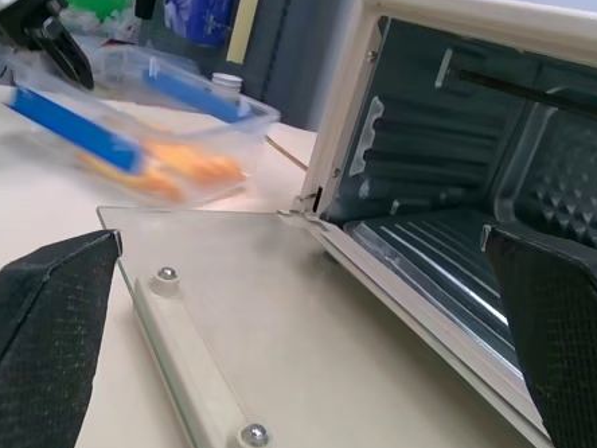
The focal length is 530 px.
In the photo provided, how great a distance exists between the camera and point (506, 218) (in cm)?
46.3

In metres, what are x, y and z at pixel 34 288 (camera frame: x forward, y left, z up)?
(0.069, 0.035, -0.009)

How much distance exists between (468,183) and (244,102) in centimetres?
23.3

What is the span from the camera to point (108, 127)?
40.6 cm

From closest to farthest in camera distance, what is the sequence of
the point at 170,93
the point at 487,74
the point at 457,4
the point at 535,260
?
the point at 535,260, the point at 457,4, the point at 487,74, the point at 170,93

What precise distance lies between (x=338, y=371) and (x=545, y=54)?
0.591 ft

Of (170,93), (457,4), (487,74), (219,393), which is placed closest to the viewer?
(219,393)

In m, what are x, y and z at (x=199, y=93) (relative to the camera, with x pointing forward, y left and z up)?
(0.532, 0.100, 0.132)

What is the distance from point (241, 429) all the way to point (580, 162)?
35.0 cm

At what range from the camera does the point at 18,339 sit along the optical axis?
6.2cm

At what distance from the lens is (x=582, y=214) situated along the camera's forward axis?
417 mm

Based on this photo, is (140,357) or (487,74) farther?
(487,74)

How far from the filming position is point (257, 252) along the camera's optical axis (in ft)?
1.230

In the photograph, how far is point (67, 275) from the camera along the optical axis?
0.252 feet

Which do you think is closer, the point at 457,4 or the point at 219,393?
the point at 219,393

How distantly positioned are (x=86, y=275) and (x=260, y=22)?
1.078 meters

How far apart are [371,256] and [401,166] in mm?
98

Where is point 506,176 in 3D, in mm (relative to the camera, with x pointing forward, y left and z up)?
(461, -179, 41)

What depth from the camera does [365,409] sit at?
0.250 metres

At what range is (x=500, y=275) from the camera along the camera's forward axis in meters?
0.098

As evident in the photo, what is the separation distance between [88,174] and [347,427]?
298 mm

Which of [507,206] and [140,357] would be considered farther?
[507,206]

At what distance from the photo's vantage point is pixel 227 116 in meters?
0.536
